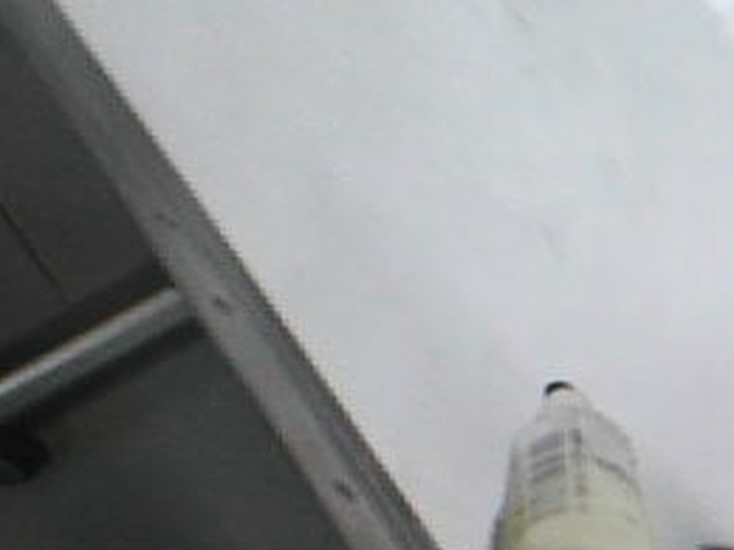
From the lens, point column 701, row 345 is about 25.2 cm away.
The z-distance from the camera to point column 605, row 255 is 27.0 cm.
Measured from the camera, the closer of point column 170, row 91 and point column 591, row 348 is point column 591, row 348.
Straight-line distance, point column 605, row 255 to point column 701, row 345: 2.9 cm.
